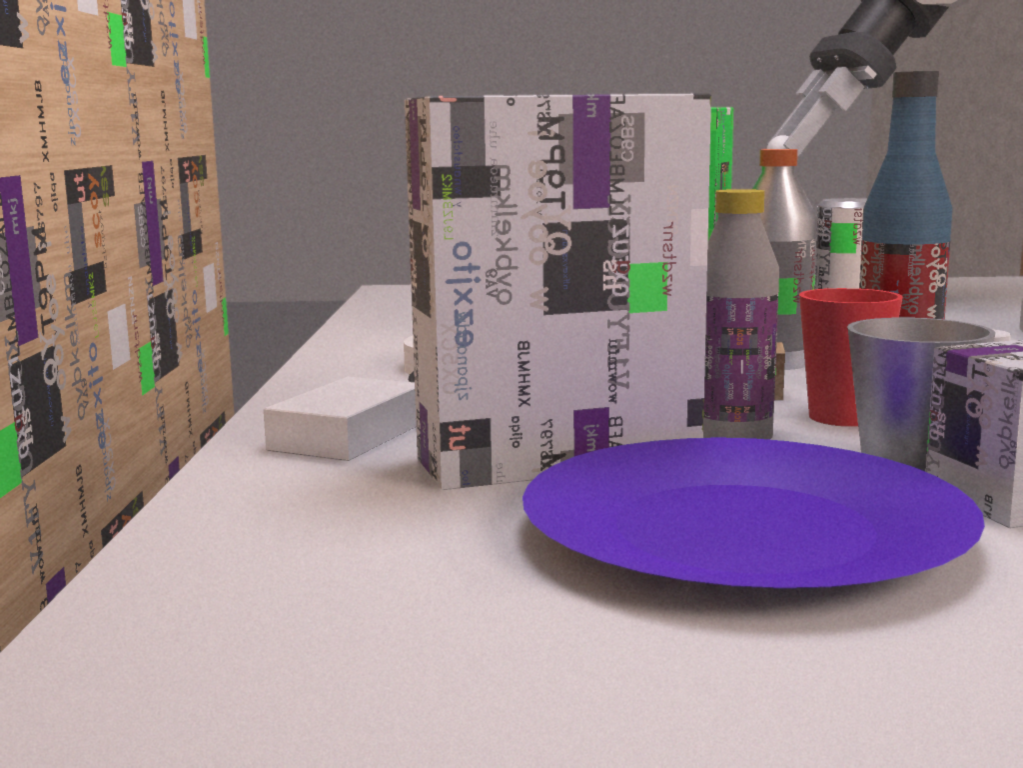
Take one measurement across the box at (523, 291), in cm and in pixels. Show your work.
Physical span ≈ 17.1 cm
Edge pixels: (412, 293), (705, 289)
Apparent span = √((705 − 412)² + (293 − 289)²) = 293 px
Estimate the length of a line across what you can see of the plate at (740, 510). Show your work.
Physical span ≈ 21.7 cm
Edge pixels: (522, 501), (983, 522)
Apparent span = √((983 − 522)² + (522 − 501)²) = 461 px
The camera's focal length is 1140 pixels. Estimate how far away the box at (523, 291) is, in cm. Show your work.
Distance = focal length × physical span / apparent span = 1140 × 17.1 / 293 = 66.5 cm
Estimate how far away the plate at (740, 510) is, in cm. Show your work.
Distance = focal length × physical span / apparent span = 1140 × 21.7 / 461 = 53.7 cm
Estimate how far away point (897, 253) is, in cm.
79.0
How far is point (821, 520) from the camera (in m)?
0.573
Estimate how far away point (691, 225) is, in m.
0.652
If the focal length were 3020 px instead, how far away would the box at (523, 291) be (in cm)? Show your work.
Distance = focal length × physical span / apparent span = 3020 × 17.1 / 293 = 176.3 cm
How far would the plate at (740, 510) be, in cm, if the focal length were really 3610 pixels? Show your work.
Distance = focal length × physical span / apparent span = 3610 × 21.7 / 461 = 169.9 cm
